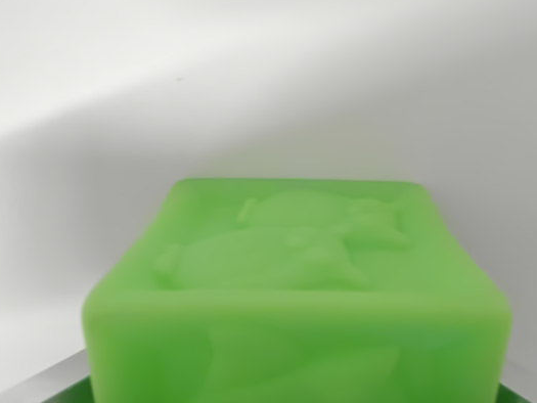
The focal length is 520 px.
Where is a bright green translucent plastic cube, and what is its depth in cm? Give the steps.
Location: (273, 304)
Endpoints: (86, 303), (506, 303)
Apparent size = 506 - 86 = 420 px
Actual size: about 5.7 cm
Distance from the camera = focal length * actual size / apparent size = 520 * 5.7 / 420 = 7.1 cm
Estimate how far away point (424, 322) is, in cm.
7.0
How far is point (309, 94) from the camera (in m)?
0.108
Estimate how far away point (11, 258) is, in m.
0.119
